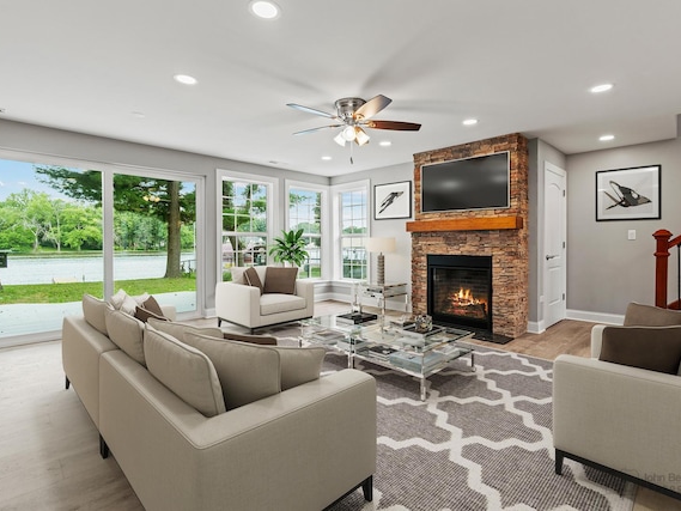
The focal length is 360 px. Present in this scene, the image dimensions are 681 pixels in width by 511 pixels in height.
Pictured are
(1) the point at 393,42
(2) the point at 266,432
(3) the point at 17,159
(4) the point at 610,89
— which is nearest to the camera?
(2) the point at 266,432

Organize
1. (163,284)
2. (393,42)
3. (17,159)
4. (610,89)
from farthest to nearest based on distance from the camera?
1. (163,284)
2. (17,159)
3. (610,89)
4. (393,42)

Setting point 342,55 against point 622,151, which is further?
point 622,151

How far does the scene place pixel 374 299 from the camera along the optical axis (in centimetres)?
664

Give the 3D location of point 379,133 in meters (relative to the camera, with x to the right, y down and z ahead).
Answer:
(0.50, -1.51, 4.44)

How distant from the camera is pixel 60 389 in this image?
9.78 feet

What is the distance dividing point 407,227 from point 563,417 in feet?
12.7

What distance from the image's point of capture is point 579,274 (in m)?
5.19

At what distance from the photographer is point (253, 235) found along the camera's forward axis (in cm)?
625

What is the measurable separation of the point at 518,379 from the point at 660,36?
2.63 meters

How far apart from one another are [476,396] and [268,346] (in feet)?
6.30

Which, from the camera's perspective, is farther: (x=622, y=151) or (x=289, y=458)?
(x=622, y=151)

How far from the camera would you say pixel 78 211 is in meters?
4.64

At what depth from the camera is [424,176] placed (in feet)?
17.3

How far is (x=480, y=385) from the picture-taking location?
2879mm

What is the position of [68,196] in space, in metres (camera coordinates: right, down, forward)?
(-3.34, -0.72, 4.59)

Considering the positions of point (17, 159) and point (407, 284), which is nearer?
point (17, 159)

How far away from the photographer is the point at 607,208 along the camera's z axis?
492 cm

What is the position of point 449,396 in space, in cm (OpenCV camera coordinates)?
(83, 107, 269)

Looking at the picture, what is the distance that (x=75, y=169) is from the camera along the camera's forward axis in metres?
4.60

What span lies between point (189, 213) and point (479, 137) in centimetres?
425

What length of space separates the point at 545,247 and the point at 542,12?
10.6 feet

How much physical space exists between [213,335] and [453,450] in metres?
1.45
